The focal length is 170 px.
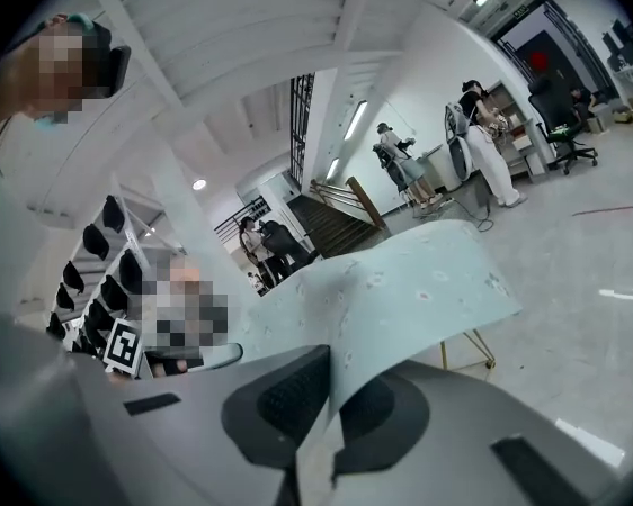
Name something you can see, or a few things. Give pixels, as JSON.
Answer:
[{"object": "table leg", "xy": [478, 346]}]

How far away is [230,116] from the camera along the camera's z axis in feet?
15.79

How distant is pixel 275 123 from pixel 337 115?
5234 mm

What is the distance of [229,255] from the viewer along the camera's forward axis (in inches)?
55.36

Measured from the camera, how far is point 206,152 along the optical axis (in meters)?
5.51

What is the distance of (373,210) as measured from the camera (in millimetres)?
3399

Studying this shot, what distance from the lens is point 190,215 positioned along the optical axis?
4.131ft

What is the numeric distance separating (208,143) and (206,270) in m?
6.55

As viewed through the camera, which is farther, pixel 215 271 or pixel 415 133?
pixel 415 133

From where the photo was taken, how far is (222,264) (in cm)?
129.2

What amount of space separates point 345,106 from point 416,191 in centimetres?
227.0

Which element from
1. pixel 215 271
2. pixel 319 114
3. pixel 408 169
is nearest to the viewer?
pixel 215 271

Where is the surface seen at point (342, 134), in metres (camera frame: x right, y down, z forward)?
(0.637, -3.117, 3.967)

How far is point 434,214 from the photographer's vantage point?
6.058ft

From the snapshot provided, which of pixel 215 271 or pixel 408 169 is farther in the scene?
pixel 408 169

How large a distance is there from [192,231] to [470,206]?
2949mm

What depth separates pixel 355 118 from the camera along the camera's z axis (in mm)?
2953

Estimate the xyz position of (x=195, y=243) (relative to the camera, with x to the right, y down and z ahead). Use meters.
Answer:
(-0.964, -0.085, 1.228)
